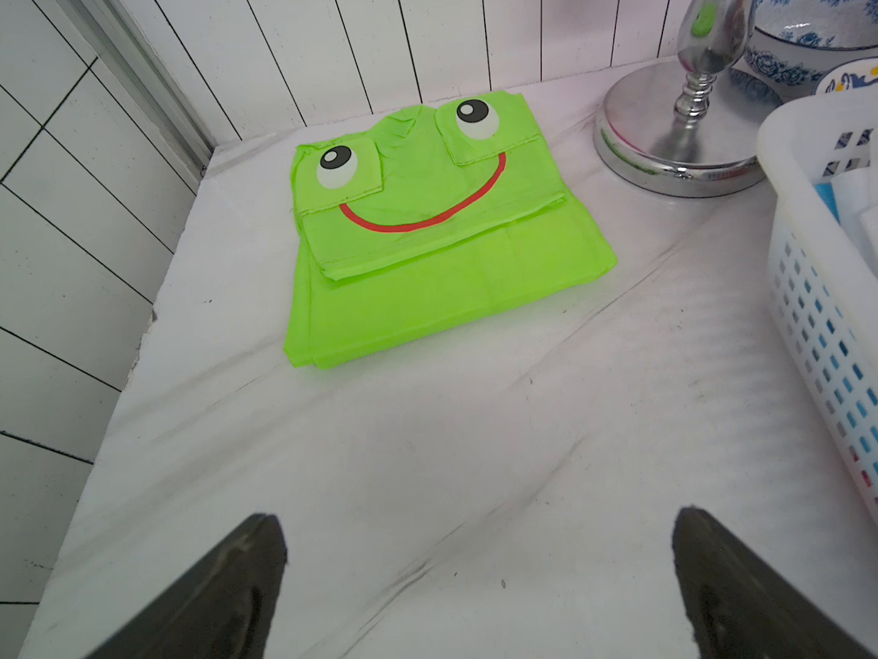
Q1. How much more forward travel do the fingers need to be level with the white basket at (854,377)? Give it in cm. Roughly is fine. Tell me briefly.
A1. 8 centimeters in the pointing direction.

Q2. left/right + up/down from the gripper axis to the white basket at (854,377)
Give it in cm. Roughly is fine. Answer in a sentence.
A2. Move the gripper 17 centimeters to the right and 2 centimeters down.

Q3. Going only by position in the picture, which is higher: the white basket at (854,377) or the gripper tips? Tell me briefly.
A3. In the picture, the white basket at (854,377) appears higher than the gripper tips.

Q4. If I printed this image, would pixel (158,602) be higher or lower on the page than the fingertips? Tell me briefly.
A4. Pixel (158,602) is lower in the image.

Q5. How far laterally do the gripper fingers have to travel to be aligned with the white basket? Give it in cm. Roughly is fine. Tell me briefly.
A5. It comes to 17 centimeters to the right.

